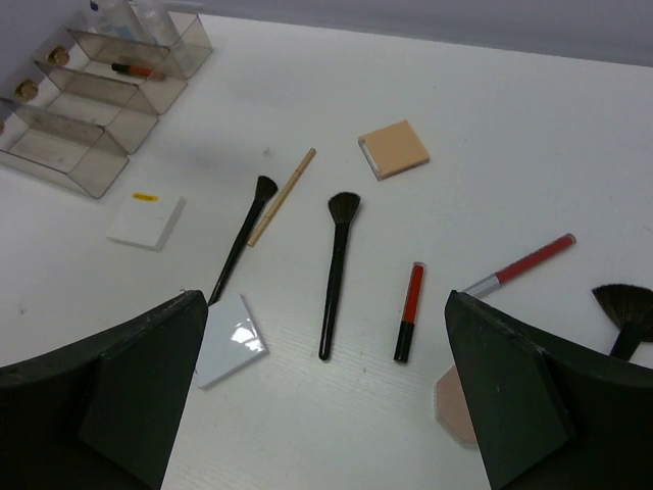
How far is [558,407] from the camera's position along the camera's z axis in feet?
0.25

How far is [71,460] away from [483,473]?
0.34 meters

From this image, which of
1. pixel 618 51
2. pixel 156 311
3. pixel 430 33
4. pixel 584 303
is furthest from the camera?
pixel 430 33

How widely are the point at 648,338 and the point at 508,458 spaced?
0.35 meters

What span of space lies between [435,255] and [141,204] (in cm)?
36.5

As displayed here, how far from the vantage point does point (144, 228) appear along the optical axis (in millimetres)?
491

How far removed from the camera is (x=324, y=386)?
381 mm

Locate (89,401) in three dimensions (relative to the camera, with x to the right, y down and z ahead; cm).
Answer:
(-4.6, 3.1, 7.8)

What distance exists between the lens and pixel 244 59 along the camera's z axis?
0.63 m

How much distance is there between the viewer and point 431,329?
0.39 metres

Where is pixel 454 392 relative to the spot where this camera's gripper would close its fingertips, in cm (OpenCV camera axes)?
(11.0, 10.4, 18.5)

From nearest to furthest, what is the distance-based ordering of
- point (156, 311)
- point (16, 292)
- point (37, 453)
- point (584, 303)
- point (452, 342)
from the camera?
point (37, 453), point (156, 311), point (452, 342), point (584, 303), point (16, 292)

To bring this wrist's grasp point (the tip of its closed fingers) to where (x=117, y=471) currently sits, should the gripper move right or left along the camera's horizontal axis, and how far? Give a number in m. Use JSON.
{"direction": "left", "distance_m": 0.046}

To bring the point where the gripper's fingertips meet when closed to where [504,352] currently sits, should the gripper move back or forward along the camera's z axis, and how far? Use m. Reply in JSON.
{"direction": "back", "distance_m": 0.050}

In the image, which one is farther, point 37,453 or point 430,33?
point 430,33

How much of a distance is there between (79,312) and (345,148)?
0.37m

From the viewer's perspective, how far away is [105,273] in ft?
1.58

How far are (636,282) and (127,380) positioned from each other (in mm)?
447

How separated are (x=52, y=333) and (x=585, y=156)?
2.096ft

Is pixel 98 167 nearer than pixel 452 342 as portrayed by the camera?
No

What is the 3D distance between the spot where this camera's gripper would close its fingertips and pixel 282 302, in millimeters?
285

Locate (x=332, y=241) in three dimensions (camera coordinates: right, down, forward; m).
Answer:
(0.010, -0.002, 0.452)

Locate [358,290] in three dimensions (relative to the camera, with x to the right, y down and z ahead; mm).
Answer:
(37, 49, 420)

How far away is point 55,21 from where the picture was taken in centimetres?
71.9

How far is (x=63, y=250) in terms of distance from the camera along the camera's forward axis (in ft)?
1.67

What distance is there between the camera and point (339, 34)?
621mm

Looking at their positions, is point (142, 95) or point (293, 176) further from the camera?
point (142, 95)
